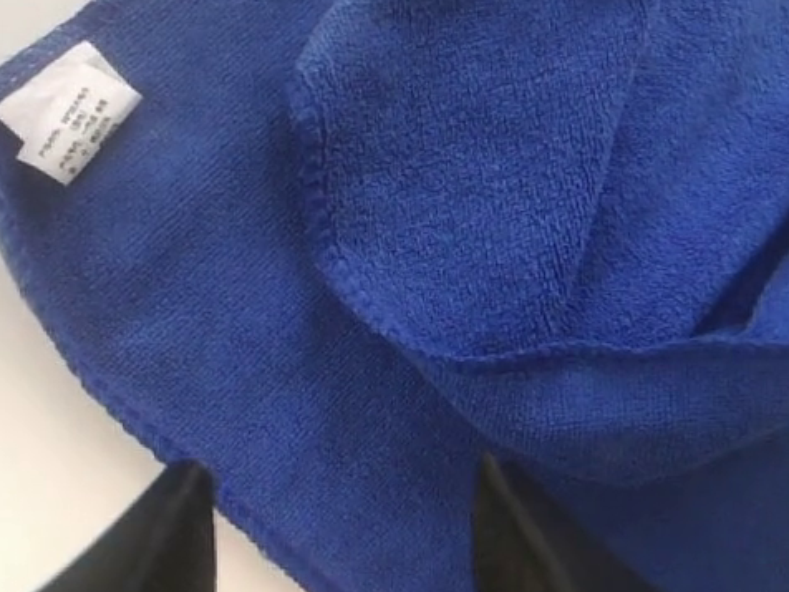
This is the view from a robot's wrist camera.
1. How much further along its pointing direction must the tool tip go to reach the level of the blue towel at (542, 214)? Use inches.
The blue towel at (542, 214): 3.5 in.
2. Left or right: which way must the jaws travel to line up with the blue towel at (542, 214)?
I'd say right.
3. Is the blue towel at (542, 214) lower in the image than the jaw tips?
No.
